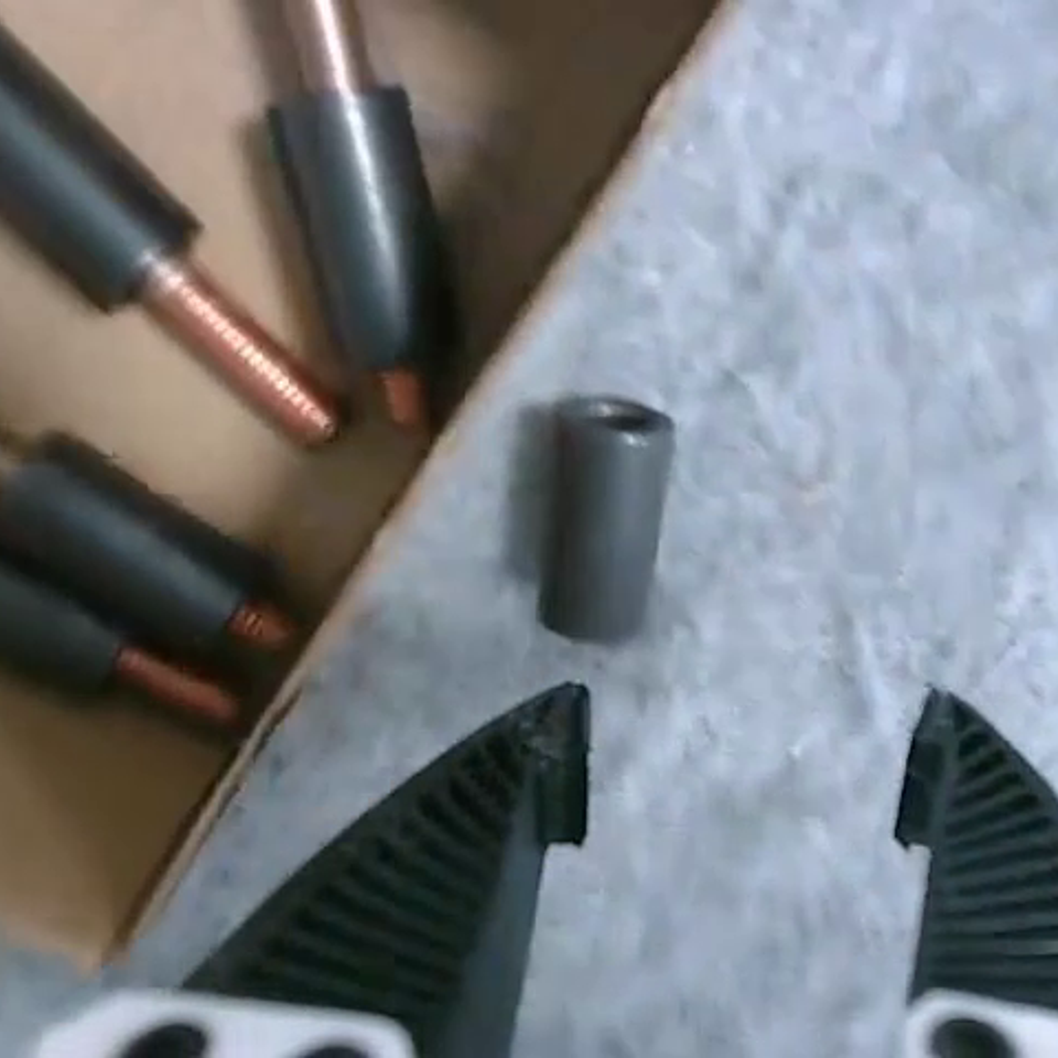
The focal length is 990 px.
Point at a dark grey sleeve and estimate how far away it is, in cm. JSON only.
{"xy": [602, 514], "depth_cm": 15.2}
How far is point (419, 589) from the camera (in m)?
0.168
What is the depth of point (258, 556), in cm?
16.2
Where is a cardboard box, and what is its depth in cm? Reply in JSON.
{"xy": [25, 818], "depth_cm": 14.2}
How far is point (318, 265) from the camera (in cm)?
14.0
